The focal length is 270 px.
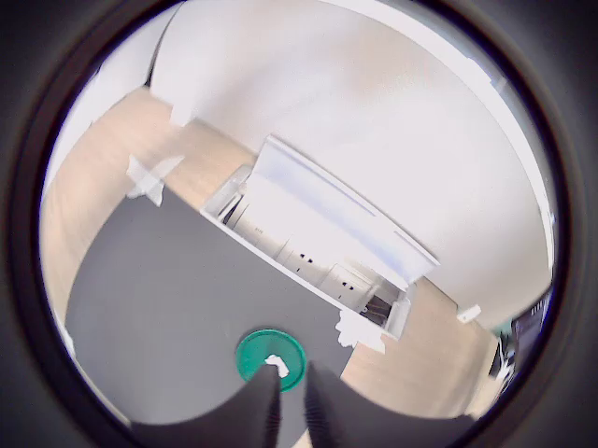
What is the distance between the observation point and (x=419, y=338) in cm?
35.9

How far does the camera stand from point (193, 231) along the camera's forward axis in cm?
31.3

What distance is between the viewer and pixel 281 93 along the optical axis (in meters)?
0.280

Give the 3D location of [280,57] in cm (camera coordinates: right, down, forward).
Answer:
(-2.4, -20.4, 23.5)

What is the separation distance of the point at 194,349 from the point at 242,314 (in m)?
0.080

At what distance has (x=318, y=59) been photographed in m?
0.220

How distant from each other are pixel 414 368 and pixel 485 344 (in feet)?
1.078

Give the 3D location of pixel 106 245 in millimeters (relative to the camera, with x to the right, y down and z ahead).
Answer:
(-268, 19, 250)

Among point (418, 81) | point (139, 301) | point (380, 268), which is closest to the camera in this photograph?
point (418, 81)

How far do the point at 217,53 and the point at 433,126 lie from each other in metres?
0.296

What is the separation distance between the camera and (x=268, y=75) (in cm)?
26.4

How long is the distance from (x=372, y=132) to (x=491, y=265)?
278 millimetres

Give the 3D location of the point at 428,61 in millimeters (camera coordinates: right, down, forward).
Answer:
(123, -166, 155)

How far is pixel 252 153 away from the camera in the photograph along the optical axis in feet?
1.321

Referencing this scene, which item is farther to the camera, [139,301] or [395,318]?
[395,318]

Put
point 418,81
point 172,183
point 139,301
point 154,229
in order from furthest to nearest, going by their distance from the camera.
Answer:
1. point 172,183
2. point 154,229
3. point 139,301
4. point 418,81

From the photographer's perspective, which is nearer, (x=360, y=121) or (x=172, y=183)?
(x=360, y=121)

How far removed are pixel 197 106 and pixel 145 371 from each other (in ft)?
1.354

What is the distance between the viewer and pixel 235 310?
11.42 inches

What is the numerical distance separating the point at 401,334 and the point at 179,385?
331mm

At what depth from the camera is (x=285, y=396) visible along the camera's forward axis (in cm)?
25.5

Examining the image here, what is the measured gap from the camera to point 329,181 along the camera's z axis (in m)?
0.337
